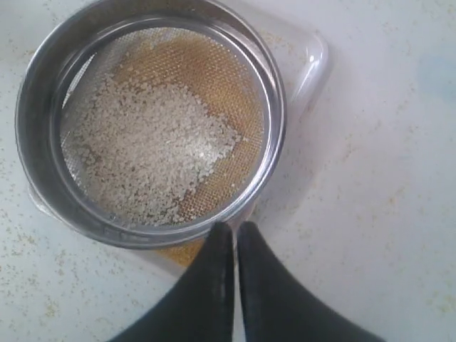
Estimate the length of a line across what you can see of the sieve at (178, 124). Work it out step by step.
Actual size ≈ 21.6 cm
Edge pixels: (16, 124), (283, 124)
Size in pixels = 283 - 16 = 267 px
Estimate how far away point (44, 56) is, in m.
0.278
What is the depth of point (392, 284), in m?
0.298
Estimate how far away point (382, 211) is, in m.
0.308
